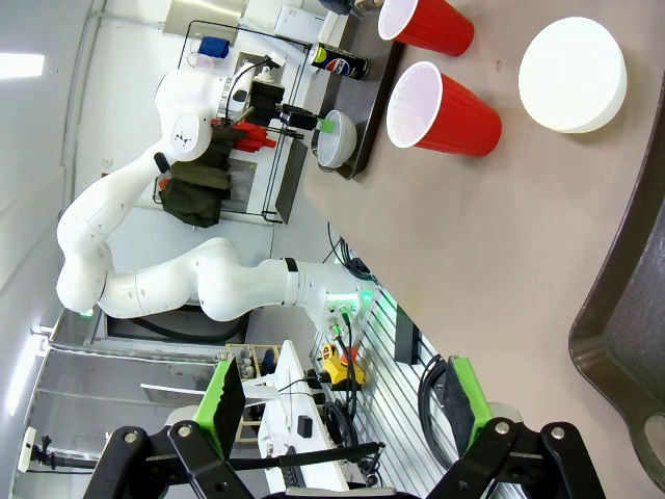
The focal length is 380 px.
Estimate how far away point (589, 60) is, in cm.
23.0
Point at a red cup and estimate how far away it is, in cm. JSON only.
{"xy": [451, 120], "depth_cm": 34.2}
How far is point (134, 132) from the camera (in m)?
3.402
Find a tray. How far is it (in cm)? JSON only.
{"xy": [617, 335], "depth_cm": 24.2}
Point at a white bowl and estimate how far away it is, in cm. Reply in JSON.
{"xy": [336, 146], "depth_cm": 68.4}
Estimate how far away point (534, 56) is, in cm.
28.4
